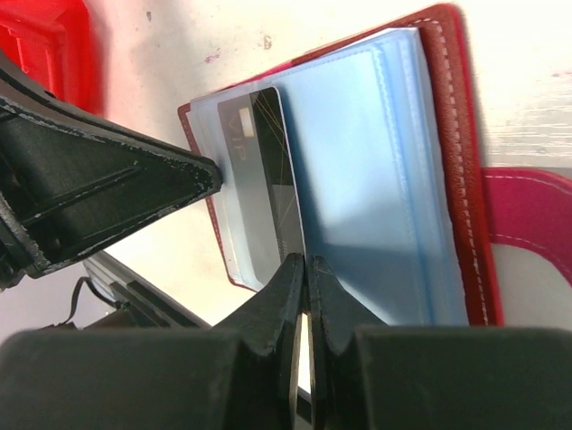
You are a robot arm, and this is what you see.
the spot at (228,276) distance from viewpoint: 24.5 cm
the spot at (187,108) depth: 20.5 cm
3D distance between the spot at (564,176) and the spot at (430,61): 4.3 cm
the spot at (564,176) depth value: 8.6 cm
the spot at (286,290) z-depth: 10.3 cm
the spot at (310,47) camera range: 13.1 cm
the spot at (242,266) camera depth: 21.5 cm
depth of the spot at (430,61): 9.8 cm
